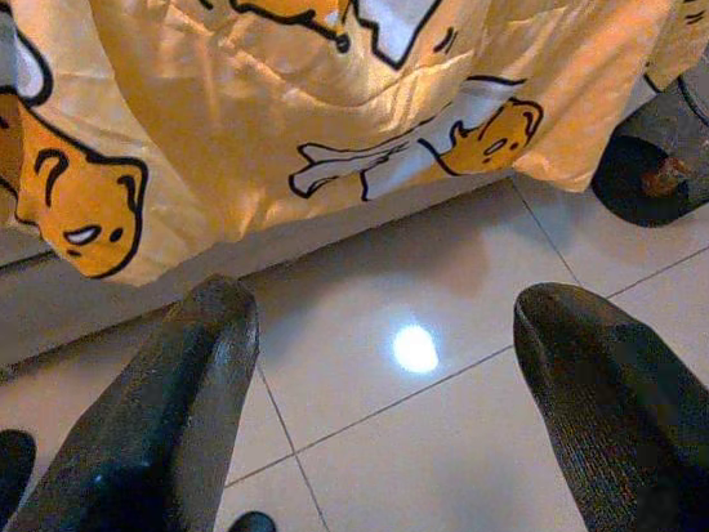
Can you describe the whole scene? A yellow-orange cloth with cartoon animals outlined in black hangs over a pale raised edge at the top of the view. Below it is a floor of light, glossy tiles, with a dark, see-through container at the upper right. Two dark gripper fingers extend into view from the bottom corners.
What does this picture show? Two black gripper fingers reach over a tiled floor toward a yellow cloth printed with cartoon animals.
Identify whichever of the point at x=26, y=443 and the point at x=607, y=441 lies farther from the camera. point at x=26, y=443
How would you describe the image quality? The image is grainy and somewhat soft, with a bright glare spot reflected on the floor.
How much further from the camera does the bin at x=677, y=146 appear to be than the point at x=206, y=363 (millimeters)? 853
